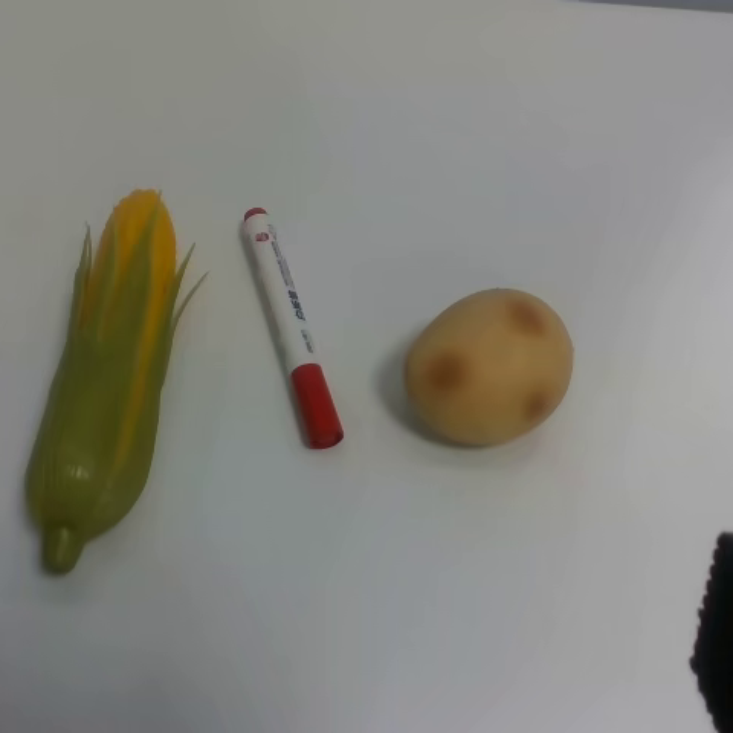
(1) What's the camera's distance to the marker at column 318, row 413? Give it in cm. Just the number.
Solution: 41.4
